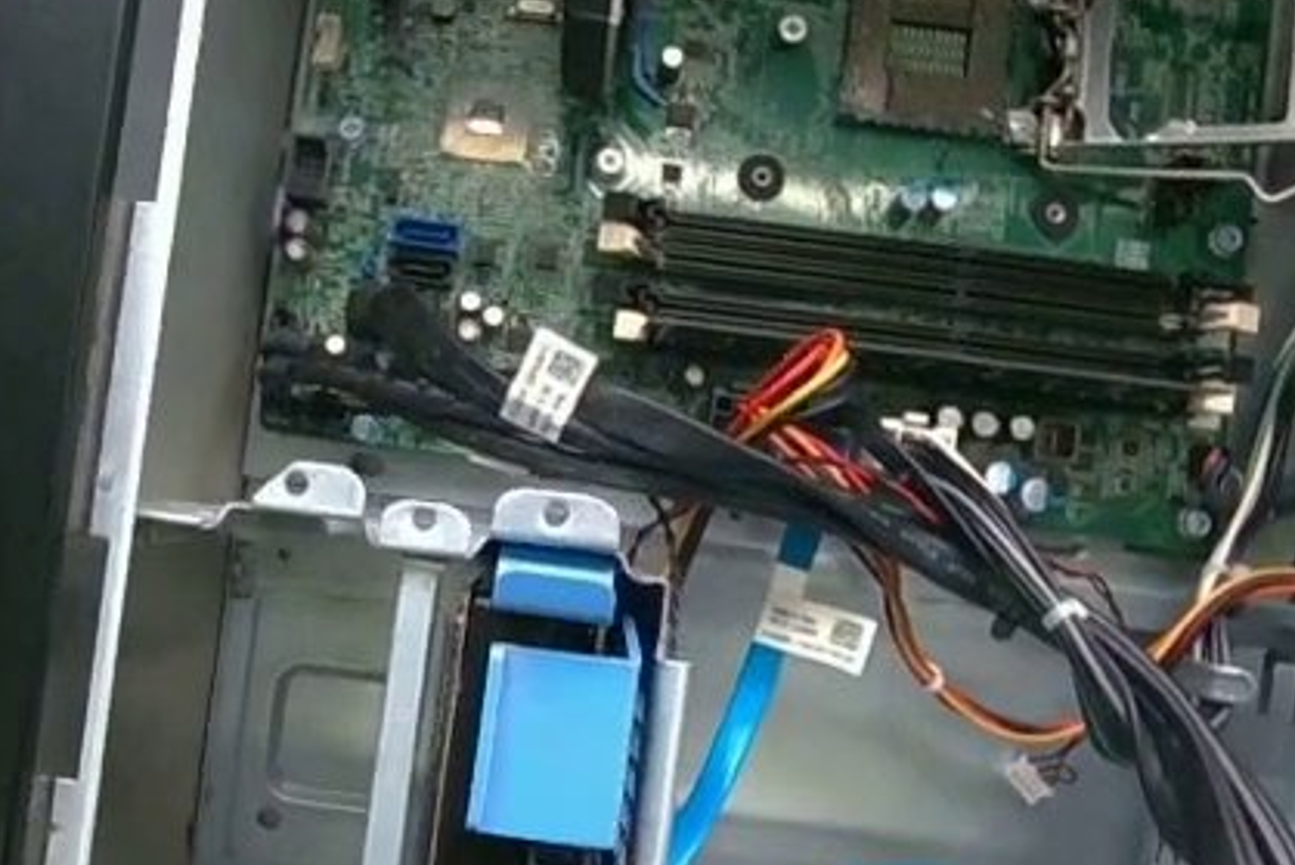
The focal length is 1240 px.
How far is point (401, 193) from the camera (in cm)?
31.2
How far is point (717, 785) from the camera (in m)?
0.255
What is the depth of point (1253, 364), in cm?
28.9
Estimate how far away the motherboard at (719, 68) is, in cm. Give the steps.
True span ≈ 23.0 cm
Edges: (315, 8), (1247, 147)
Span in pixels = √((1247 − 315)² + (147 − 8)²) = 942 px
Depth = focal length × true span ÷ span in pixels = 1240 × 23.0 ÷ 942 = 30.3 cm
